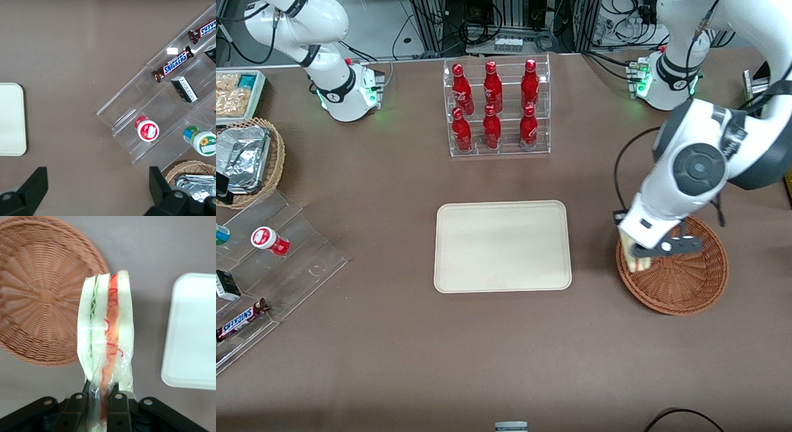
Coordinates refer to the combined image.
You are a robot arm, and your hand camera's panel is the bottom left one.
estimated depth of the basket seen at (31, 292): 388 mm
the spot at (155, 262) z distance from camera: 352 mm
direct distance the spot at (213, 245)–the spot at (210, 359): 250 mm
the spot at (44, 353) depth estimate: 402 mm
